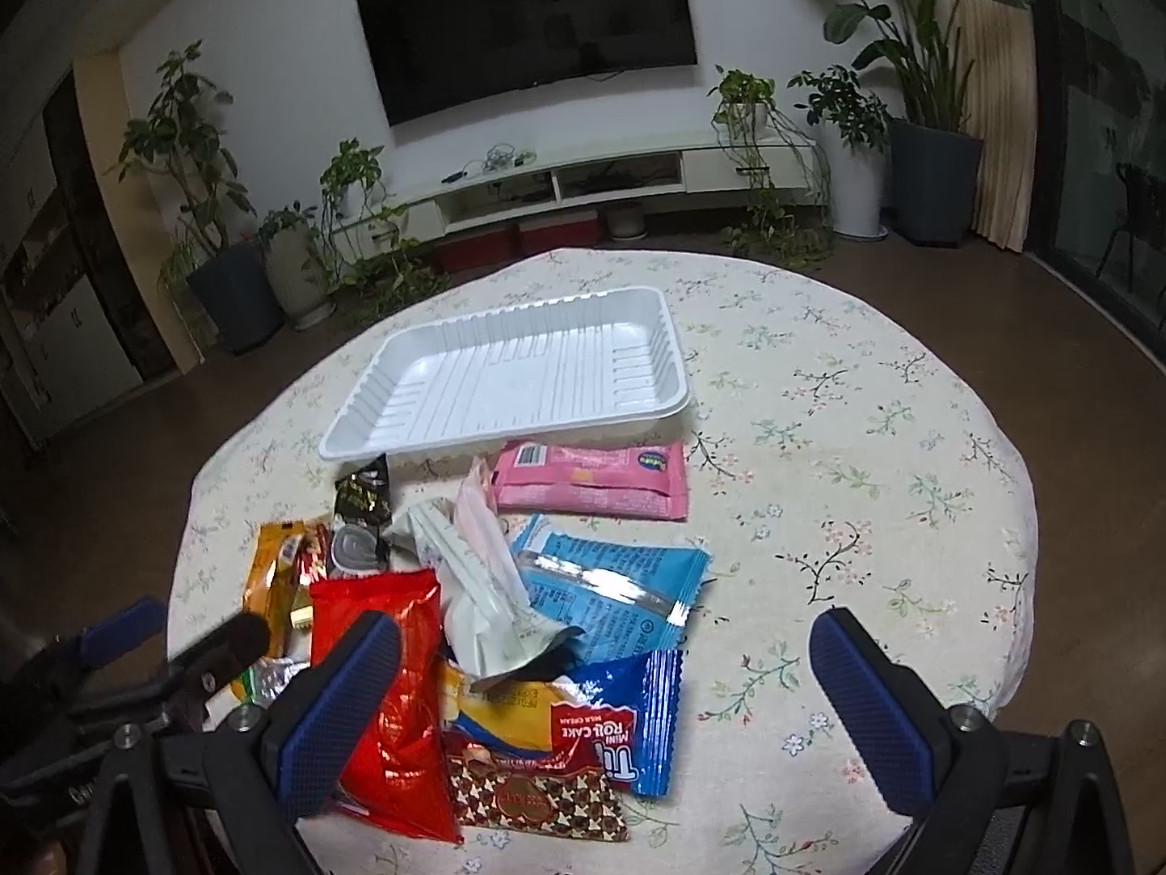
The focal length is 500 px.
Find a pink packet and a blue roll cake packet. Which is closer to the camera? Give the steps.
Pink packet: pixel (595, 476), depth ≈ 28.5 cm
Blue roll cake packet: pixel (628, 719), depth ≈ 17.3 cm
Depths: 17.3 < 28.5
Closer: blue roll cake packet
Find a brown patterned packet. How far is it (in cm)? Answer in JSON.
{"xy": [531, 801], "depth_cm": 16.2}
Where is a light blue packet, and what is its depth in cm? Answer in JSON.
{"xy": [604, 581], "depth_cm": 22.0}
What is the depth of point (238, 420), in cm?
153.8
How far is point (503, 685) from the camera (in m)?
0.182
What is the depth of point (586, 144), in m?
1.800
